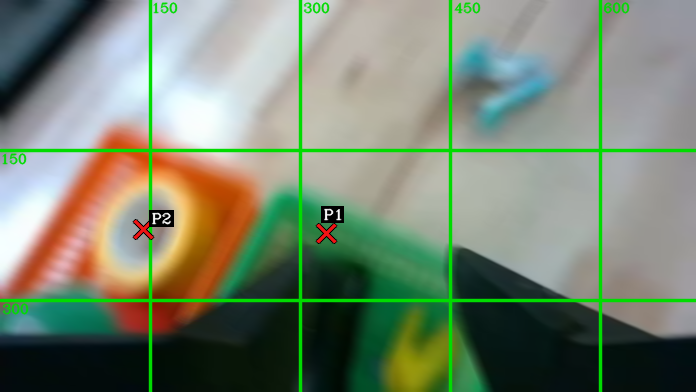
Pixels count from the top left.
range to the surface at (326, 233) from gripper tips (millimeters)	82
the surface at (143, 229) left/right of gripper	left
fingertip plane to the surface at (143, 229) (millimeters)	93
